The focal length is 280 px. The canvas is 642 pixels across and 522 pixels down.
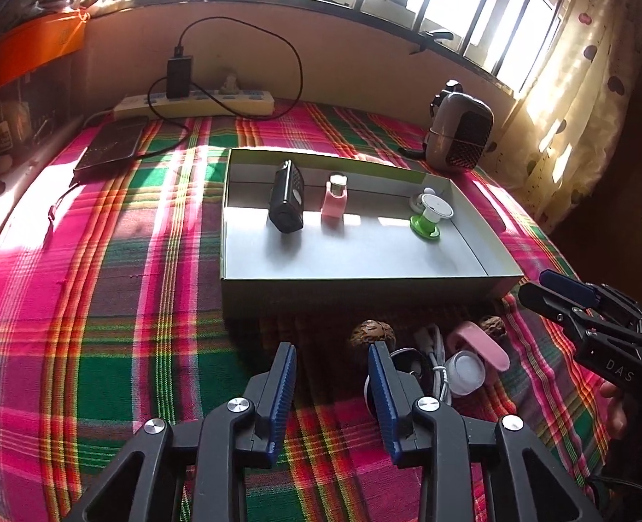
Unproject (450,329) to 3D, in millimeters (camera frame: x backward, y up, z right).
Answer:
(-189, -50, 95)

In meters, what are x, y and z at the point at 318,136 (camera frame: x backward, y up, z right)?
(-0.374, 0.176, -0.004)

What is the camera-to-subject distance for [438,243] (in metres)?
0.259

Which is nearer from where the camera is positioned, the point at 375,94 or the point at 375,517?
the point at 375,517

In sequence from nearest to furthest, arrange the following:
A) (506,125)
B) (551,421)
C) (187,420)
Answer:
(187,420) → (551,421) → (506,125)

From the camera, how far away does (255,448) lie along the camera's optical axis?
0.062 meters

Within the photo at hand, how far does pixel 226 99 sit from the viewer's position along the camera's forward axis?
1.190ft

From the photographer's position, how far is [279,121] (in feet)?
1.289

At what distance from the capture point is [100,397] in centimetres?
10.2

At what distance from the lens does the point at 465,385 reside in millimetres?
141

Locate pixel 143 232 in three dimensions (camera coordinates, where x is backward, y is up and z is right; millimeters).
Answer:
(-186, 23, -136)

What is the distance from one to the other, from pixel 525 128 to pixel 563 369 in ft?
2.409

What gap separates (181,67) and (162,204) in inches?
10.66

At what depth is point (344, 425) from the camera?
128mm

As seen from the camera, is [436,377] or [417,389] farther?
[436,377]

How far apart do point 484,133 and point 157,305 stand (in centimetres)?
48.0

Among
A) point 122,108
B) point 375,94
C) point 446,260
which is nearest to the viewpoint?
point 446,260

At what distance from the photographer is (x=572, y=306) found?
0.421 ft

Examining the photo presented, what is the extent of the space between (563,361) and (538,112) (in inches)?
28.97

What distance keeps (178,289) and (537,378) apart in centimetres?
28.4

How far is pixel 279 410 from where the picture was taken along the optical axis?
0.251ft

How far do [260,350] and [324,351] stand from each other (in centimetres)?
3.7

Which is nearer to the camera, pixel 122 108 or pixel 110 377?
pixel 110 377
